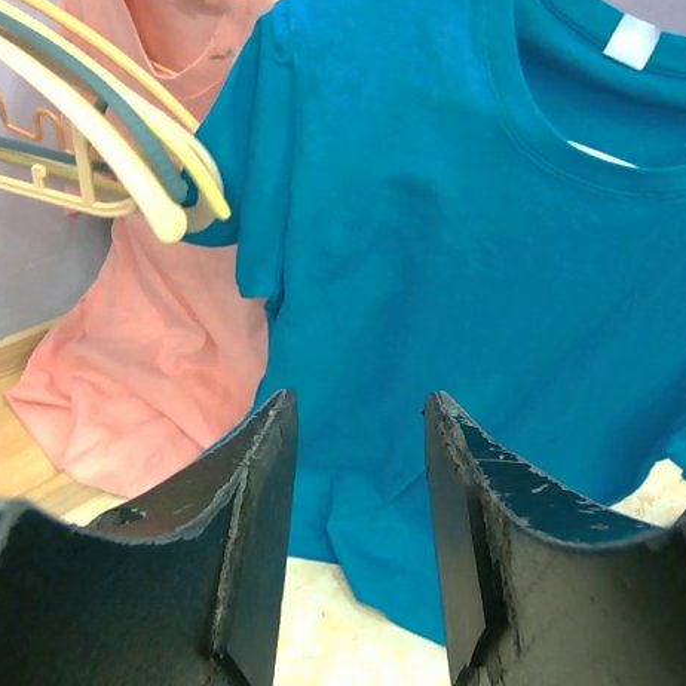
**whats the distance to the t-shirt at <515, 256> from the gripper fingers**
26.0 cm, roughly.

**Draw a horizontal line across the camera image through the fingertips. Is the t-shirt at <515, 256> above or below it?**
In the camera image, the t-shirt at <515, 256> is above the fingertips.

